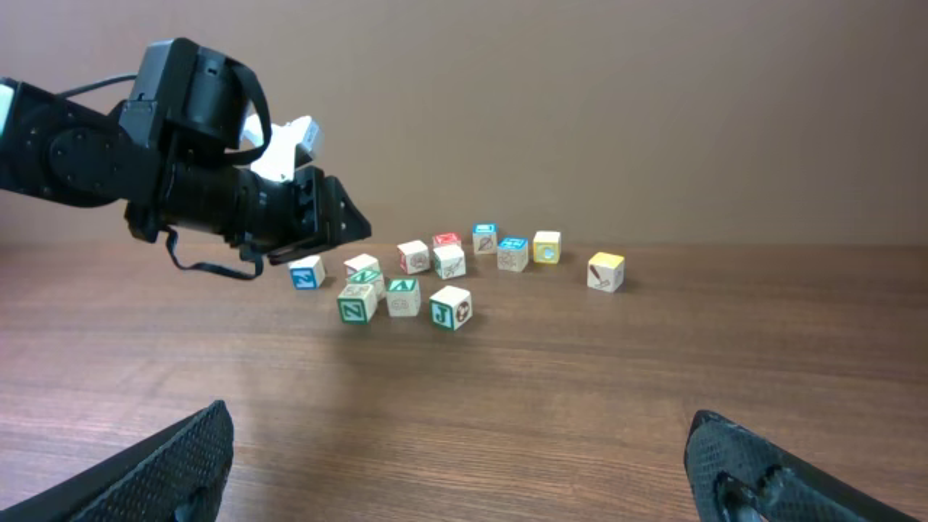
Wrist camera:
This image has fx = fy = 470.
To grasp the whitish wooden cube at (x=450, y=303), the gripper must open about 1.6 inches.
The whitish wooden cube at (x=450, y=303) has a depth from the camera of 17.9 inches.
